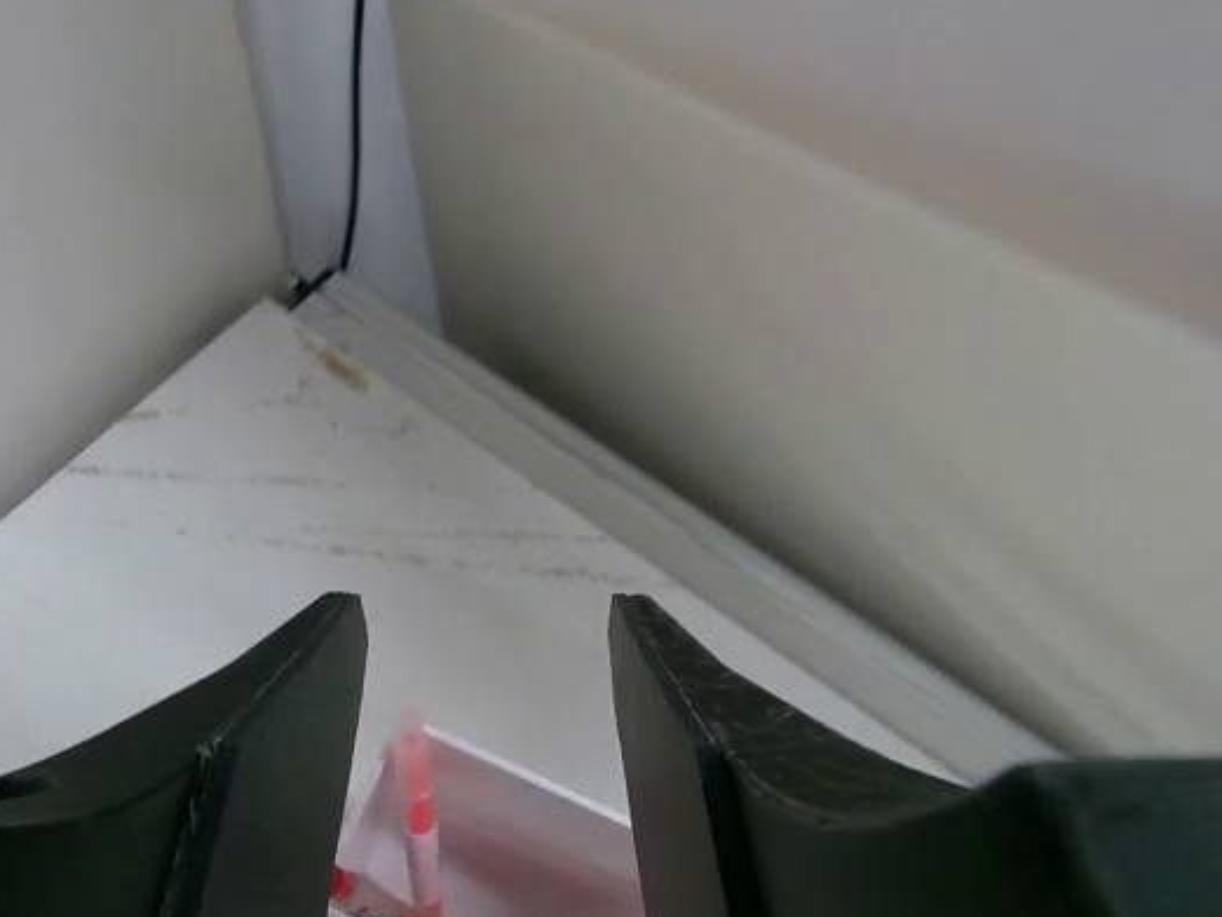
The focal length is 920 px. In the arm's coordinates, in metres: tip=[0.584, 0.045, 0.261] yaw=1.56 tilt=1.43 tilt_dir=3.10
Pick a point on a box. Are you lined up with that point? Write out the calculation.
Box: pixel (573, 911)
Spot straight below the gripper: (418, 781)
Error right in the picture ≈ 0.061 m
Error up in the picture ≈ -0.020 m
Picture right, in the arm's axes = (cos(yaw), sin(yaw)) = (cos(1.56), sin(1.56)) = (0.011, 1.000)
Picture up, in the arm's axes = (-sin(yaw), cos(yaw)) = (-1.000, 0.011)
Move = error right · picture right + error up · picture up = 0.061 · (0.011, 1.000) + (-0.020) · (-1.000, 0.011) = (0.021, 0.061) m
Target = tip + move = (0.584, 0.045) + (0.021, 0.061) = (0.605, 0.106) m
Distance to move = √(0.021² + 0.061²) = 0.065 m
Lined up (within 0.02 m)? 0.065 ≥ 0.02, so no
